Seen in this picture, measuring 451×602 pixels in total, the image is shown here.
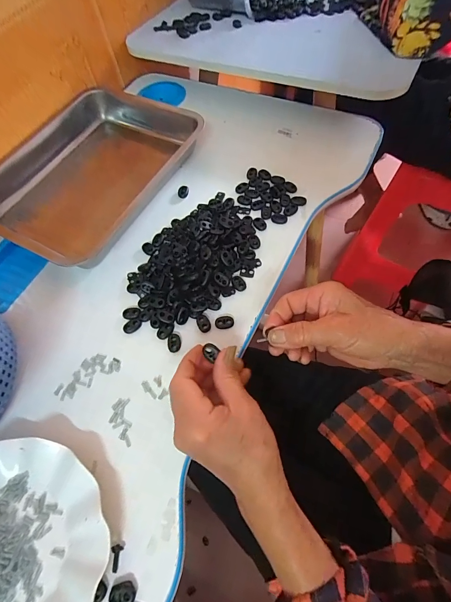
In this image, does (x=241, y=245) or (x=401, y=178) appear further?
(x=401, y=178)

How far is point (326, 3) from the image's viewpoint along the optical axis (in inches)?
24.34

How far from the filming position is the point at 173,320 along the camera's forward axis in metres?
0.377

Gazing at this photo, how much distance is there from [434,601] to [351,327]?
10.01 inches

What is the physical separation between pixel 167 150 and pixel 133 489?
0.532 m

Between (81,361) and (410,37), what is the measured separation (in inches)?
24.74

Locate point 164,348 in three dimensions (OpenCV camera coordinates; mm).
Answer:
(-69, 54, 369)

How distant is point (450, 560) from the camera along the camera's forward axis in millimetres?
256

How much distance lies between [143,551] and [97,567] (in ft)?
0.124

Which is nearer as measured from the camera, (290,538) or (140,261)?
(290,538)

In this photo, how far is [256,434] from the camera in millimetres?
258

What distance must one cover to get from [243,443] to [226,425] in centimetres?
1.8

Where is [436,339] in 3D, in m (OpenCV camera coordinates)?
(0.185, 0.034, 0.286)

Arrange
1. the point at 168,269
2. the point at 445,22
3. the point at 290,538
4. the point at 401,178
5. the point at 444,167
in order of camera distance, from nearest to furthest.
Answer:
the point at 290,538
the point at 168,269
the point at 445,22
the point at 444,167
the point at 401,178

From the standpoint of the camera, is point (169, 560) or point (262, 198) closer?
point (169, 560)

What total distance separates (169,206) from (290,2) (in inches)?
17.96

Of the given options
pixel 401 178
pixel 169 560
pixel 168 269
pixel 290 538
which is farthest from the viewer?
pixel 401 178

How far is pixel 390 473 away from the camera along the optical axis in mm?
361

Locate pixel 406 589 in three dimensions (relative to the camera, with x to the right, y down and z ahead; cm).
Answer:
(16.7, 26.6, 30.0)

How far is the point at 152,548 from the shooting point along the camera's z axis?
0.285 metres

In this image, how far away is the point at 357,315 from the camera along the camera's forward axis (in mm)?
278

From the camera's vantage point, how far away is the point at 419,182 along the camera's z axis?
0.752m

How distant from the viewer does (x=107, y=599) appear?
270mm
